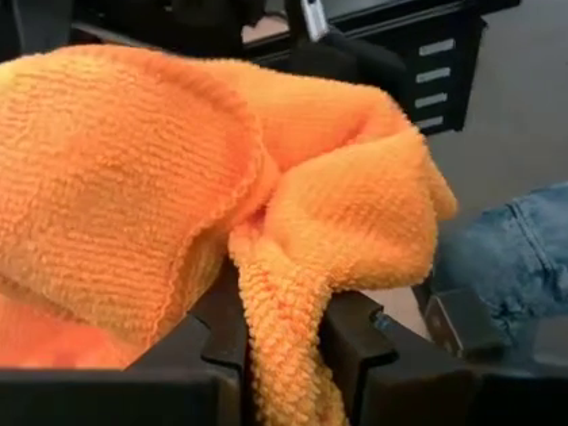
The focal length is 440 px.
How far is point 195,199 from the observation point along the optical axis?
0.339ft

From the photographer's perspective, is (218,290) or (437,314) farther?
(437,314)

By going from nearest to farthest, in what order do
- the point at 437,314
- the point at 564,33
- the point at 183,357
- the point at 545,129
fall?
the point at 183,357 < the point at 437,314 < the point at 545,129 < the point at 564,33

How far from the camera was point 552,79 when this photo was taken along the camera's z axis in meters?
1.871

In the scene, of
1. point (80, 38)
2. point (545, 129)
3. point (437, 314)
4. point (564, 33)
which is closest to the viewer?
point (80, 38)

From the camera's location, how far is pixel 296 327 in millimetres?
81

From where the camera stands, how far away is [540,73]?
190.3 cm

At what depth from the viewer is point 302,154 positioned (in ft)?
0.367

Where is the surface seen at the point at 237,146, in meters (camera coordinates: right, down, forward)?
(-0.012, -0.017, 0.109)

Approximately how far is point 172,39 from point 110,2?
0.086ft

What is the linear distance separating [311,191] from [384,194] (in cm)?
1.5

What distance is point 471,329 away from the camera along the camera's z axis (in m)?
0.292

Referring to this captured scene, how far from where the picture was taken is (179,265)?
0.336ft

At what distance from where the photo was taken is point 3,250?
91 millimetres

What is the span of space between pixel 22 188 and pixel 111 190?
19mm

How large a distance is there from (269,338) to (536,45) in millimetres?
2385

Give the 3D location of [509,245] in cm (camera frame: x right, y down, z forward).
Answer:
(27.8, 4.0, 58.3)

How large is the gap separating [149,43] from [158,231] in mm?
99

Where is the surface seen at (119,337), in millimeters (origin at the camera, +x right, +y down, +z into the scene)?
(-39, 30, 100)

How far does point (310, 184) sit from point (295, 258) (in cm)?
1.8

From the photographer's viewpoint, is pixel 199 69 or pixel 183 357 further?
pixel 199 69

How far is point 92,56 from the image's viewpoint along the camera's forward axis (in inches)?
3.99

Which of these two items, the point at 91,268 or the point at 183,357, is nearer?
the point at 183,357
